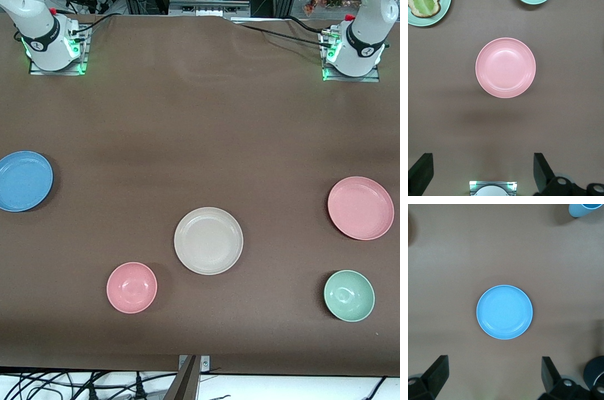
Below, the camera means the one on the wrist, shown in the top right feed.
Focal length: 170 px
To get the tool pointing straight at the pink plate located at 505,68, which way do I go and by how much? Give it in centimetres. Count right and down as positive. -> +4.7, -10.9
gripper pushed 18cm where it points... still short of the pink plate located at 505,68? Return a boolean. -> True
